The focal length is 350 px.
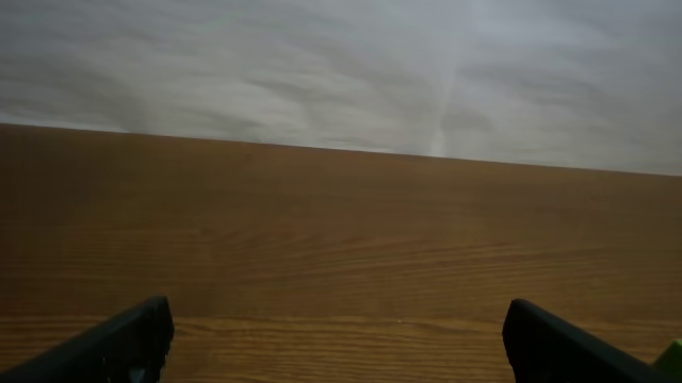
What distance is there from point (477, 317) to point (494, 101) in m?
0.43

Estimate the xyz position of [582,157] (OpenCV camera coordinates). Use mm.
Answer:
(500, -70, 691)

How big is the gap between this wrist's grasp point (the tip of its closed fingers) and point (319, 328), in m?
0.22

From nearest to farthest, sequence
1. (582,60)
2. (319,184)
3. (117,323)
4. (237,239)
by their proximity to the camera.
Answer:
1. (117,323)
2. (237,239)
3. (319,184)
4. (582,60)

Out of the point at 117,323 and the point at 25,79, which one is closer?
the point at 117,323

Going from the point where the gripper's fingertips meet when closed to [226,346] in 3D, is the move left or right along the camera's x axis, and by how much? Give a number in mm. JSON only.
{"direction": "left", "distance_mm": 87}

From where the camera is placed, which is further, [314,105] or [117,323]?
[314,105]

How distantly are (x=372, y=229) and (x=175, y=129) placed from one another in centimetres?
40.3

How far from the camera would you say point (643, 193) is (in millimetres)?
633

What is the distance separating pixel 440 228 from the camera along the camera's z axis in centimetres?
45.7

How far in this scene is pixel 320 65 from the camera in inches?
22.41

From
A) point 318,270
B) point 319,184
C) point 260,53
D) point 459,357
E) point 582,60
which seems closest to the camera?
point 459,357

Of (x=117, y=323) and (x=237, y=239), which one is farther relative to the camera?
(x=237, y=239)

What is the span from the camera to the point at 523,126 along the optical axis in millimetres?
648

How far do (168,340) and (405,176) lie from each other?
0.51 meters

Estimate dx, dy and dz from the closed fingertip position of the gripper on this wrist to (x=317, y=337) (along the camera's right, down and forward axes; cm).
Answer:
(-1.5, 8.8, 19.6)

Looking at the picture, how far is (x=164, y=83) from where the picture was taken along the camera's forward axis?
56.6cm

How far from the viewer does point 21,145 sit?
520 mm

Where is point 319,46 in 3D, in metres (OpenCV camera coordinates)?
(-0.026, -0.236, 0.555)

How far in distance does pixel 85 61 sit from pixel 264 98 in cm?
28.2

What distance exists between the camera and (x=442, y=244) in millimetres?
427

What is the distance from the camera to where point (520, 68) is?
0.59 m

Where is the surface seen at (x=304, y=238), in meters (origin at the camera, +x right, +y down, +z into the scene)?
(-0.036, 0.054, 0.405)

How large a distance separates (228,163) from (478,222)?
38.5cm

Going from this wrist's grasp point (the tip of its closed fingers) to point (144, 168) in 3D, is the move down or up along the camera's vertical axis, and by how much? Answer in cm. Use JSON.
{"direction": "up", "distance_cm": 7.1}

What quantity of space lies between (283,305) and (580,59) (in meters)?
0.64

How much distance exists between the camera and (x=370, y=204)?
0.49 meters
